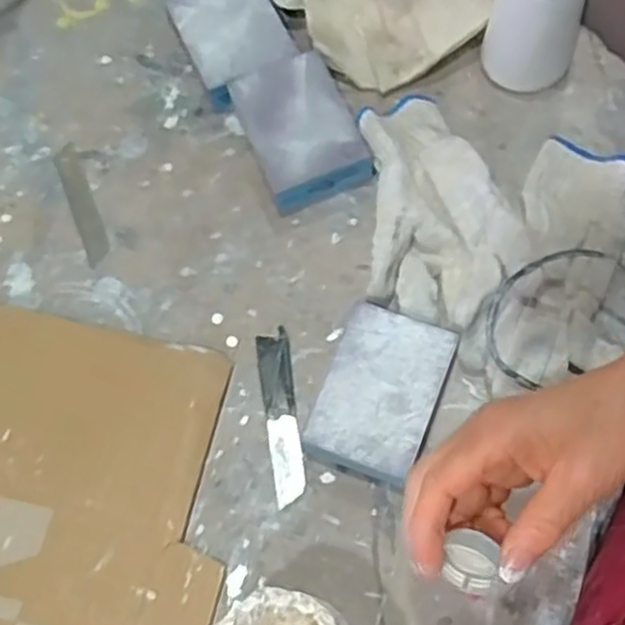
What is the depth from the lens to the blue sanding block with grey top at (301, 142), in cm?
53.3
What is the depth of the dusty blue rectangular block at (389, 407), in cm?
47.3
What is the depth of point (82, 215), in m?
0.534
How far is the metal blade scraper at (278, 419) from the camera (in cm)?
48.2
